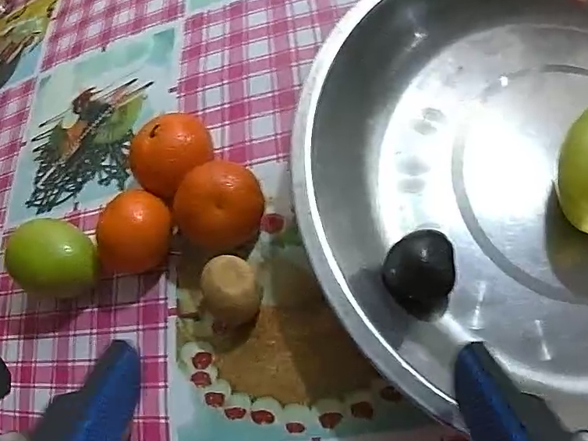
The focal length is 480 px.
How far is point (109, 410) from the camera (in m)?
0.090
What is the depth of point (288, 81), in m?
0.237
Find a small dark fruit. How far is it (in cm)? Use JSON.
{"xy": [419, 267], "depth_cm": 16.4}
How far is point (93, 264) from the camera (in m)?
0.206
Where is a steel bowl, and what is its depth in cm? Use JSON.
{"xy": [441, 101], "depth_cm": 20.8}
